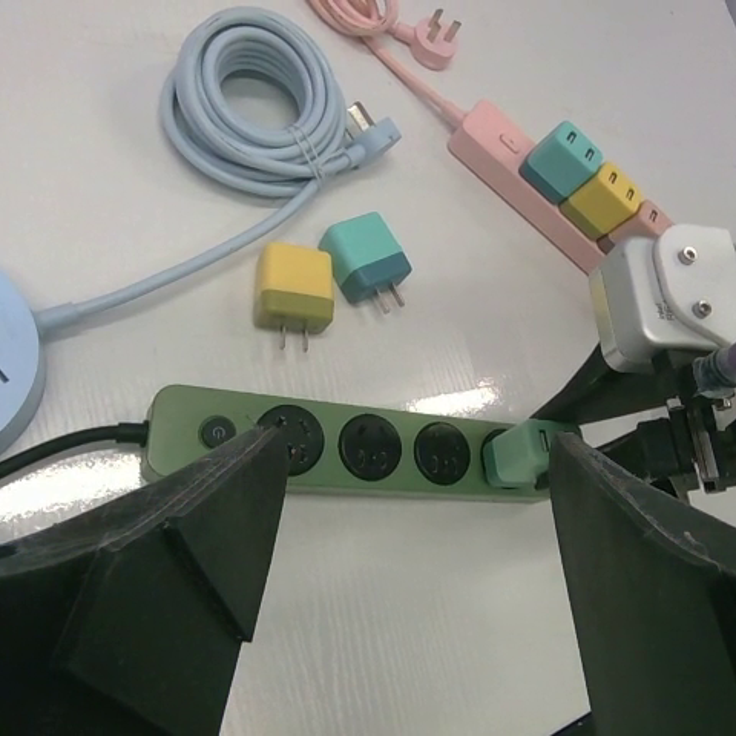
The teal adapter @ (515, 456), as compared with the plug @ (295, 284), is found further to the right in the image.
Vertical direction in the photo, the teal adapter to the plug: up.
